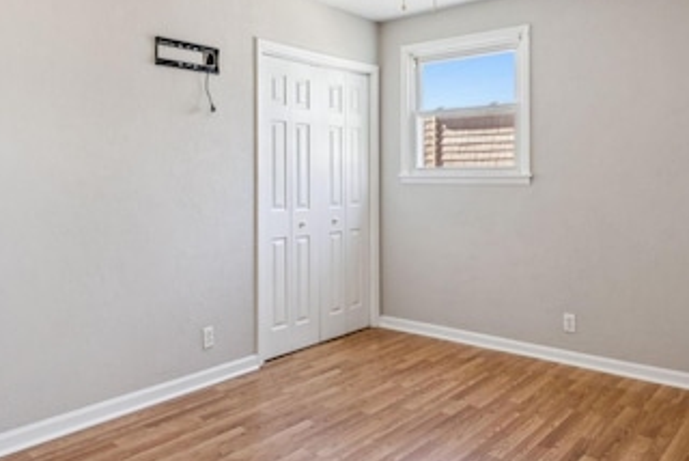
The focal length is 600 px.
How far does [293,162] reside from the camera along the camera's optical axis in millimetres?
4154

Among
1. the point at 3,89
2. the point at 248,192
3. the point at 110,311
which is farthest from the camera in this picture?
the point at 248,192

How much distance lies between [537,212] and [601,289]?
63 cm

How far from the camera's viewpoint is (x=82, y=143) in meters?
2.93

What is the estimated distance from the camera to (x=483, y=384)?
3636 mm

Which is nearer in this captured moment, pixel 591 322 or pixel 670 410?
pixel 670 410

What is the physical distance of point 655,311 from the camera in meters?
3.68

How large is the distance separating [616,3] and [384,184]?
6.86 ft

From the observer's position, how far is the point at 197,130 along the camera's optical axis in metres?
3.47

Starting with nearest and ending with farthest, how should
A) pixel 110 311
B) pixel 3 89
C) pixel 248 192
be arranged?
1. pixel 3 89
2. pixel 110 311
3. pixel 248 192

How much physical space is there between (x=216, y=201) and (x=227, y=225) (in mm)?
172

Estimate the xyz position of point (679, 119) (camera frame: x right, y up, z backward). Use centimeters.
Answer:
(194, 66, -349)

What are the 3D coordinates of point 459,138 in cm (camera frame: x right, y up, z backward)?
(87, 71, -452)

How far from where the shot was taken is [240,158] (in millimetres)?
3735

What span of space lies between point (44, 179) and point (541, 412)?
9.04ft

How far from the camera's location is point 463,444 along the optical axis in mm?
2860

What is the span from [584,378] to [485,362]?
0.60 m

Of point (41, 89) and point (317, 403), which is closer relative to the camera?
point (41, 89)

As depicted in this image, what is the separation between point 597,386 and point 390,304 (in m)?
1.73

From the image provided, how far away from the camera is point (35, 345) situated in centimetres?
281

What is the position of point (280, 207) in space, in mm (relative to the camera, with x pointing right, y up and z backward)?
(-437, 167, -4069)

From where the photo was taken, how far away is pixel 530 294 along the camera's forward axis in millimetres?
4159
